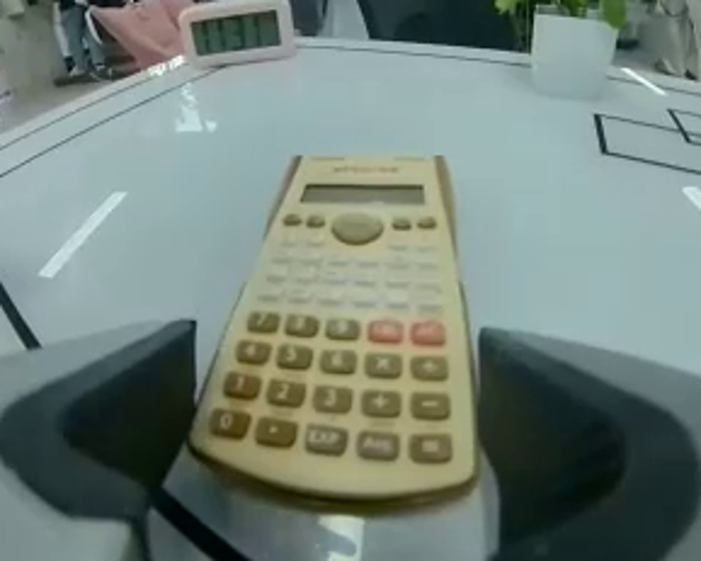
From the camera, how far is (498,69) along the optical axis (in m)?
0.30

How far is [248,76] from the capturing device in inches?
13.45

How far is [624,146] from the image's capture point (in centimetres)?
20.0

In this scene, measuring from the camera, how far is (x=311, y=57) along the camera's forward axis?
370 mm

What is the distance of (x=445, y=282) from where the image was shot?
0.11 metres

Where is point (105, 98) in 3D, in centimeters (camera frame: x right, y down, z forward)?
(-28.7, -19.2, 33.5)

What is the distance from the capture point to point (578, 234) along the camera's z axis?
0.518ft

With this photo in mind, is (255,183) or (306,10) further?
(306,10)

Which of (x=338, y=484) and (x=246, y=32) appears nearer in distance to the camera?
(x=338, y=484)

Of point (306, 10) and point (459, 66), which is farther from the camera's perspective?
point (306, 10)

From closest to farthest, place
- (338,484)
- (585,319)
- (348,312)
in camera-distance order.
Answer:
(338,484)
(348,312)
(585,319)

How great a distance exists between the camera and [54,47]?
290.2cm

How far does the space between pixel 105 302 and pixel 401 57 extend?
366mm

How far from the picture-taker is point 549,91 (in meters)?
0.25

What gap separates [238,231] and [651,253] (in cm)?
19.4

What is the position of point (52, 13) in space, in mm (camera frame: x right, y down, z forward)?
(-3459, -2730, 2633)

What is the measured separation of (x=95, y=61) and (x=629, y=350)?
188.90 inches

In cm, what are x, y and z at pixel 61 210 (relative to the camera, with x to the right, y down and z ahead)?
(-18.1, -3.2, 19.3)

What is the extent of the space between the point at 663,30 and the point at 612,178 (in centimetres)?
434.1

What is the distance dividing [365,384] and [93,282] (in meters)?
0.14

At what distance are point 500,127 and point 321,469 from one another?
0.23 meters

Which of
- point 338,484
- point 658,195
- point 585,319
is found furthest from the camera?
point 658,195

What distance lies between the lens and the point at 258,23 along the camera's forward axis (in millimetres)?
340
